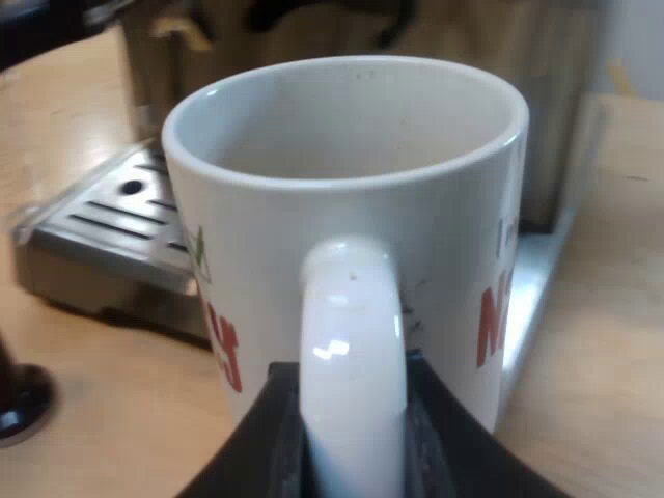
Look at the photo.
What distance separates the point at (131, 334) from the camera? 40.5 centimetres.
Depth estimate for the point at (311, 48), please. 36.0 centimetres.
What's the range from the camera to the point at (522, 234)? 38.1 centimetres.
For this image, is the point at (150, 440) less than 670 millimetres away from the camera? Yes.
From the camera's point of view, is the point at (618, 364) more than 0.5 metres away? No.
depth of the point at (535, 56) 32.0 centimetres.
